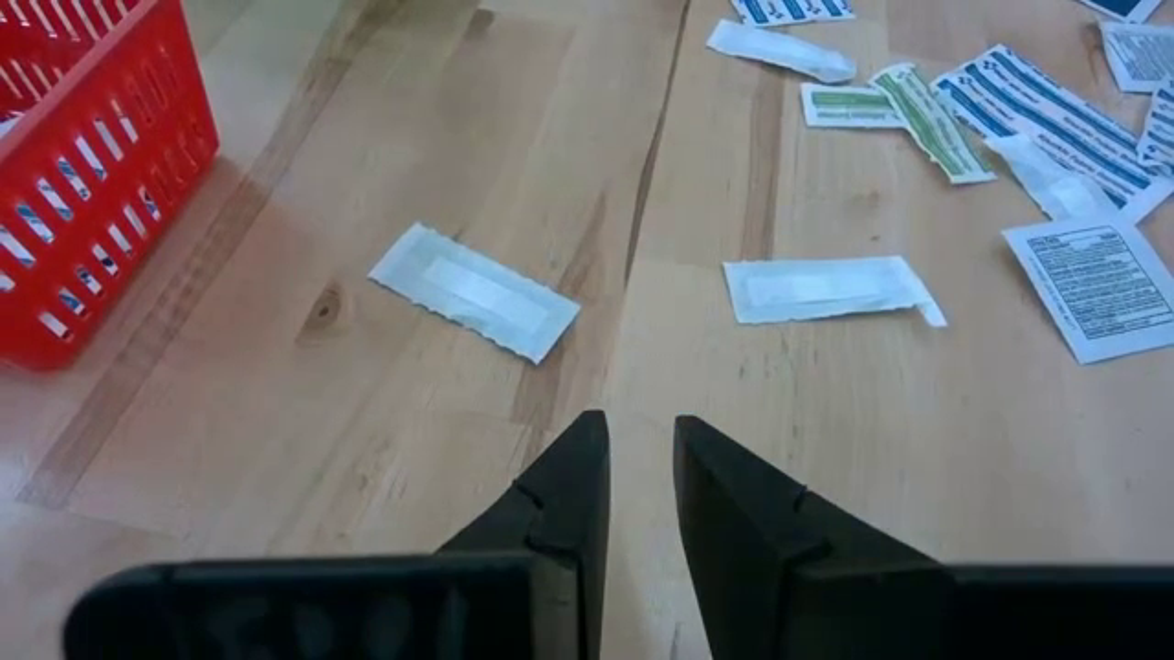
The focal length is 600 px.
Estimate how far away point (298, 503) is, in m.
0.143
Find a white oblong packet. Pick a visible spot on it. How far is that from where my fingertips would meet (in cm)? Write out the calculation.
Where the fingertips would meet: at (647, 438), depth ≈ 11.0 cm
White oblong packet: at (430, 268), depth ≈ 18.0 cm
Forward = object depth - fingertip depth = 18.0 - 11.0 = 7.0 cm
Right of the fingertips ≈ -5.9 cm
Down from the fingertips ≈ -3.9 cm
Total distance = √(forward² + right² + down²) = √(7.0² + (-5.9)² + (-3.9)²) = 10.0 cm
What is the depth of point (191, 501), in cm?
14.1
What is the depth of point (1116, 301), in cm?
18.7
